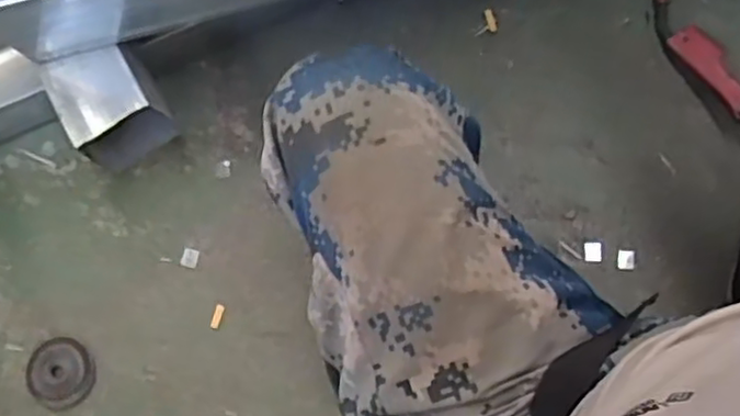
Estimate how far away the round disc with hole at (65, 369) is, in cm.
96.6
